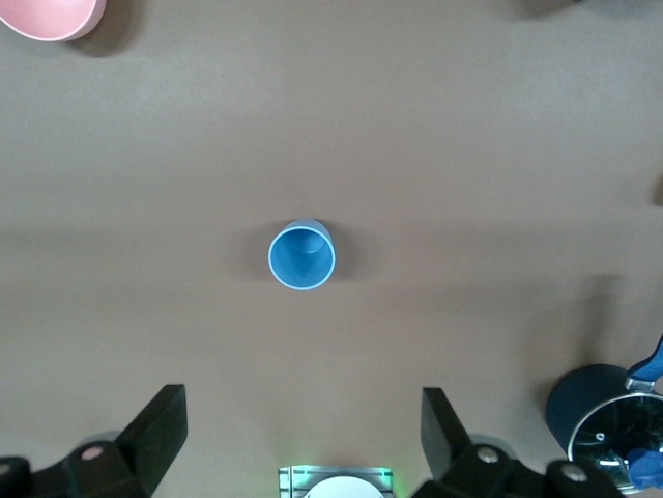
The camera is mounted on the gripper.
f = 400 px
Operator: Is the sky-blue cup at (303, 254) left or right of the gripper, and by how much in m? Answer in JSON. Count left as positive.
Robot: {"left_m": 0.030}
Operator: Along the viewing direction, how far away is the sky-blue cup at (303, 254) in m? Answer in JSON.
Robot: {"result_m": 0.576}
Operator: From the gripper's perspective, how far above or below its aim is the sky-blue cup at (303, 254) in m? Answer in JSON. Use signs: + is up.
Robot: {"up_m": 0.006}
